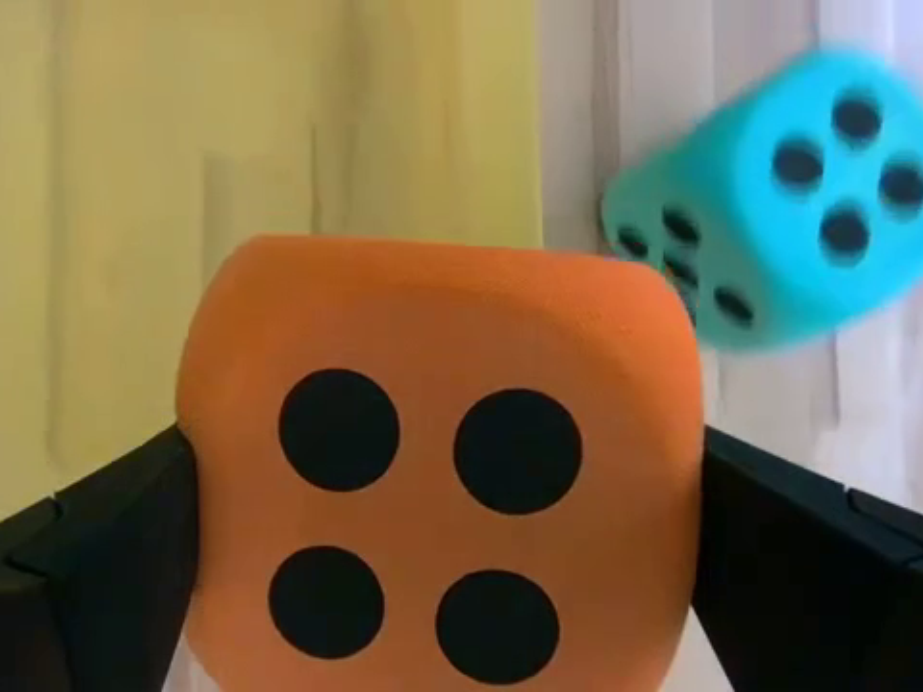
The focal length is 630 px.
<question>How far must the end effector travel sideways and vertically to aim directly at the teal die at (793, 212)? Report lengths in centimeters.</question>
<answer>The offset is 11.7 cm right and 2.7 cm up.</answer>
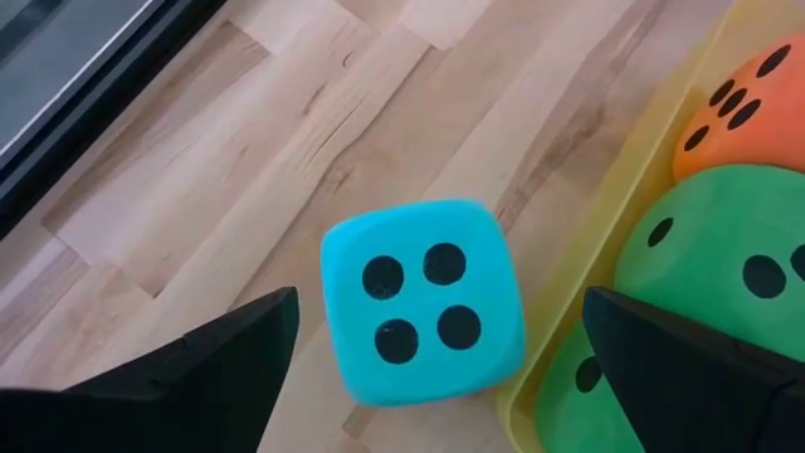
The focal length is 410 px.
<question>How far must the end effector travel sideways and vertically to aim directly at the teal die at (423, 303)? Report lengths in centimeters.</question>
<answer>The offset is 0.3 cm left and 2.8 cm down.</answer>
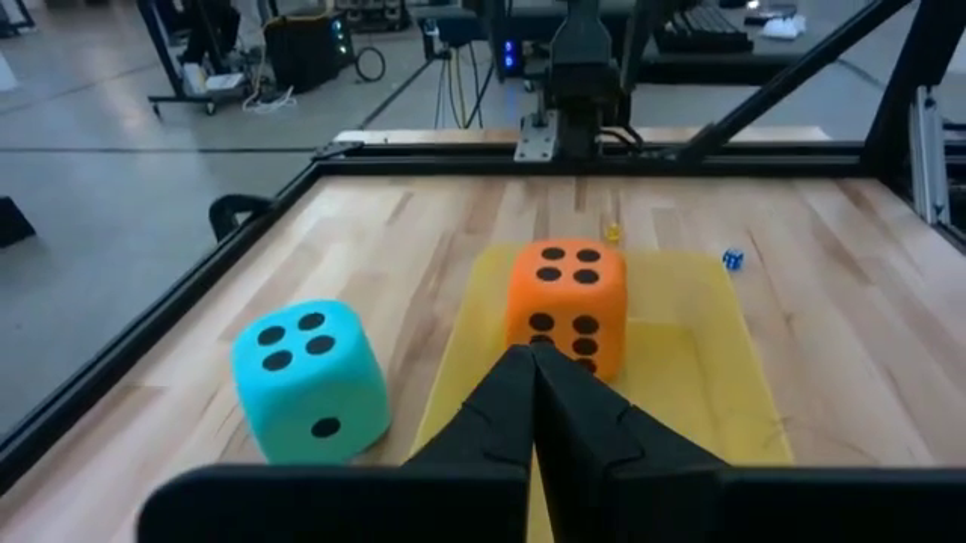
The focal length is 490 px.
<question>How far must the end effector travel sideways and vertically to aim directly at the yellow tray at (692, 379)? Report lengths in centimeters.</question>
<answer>The offset is 13.9 cm right and 13.8 cm down.</answer>
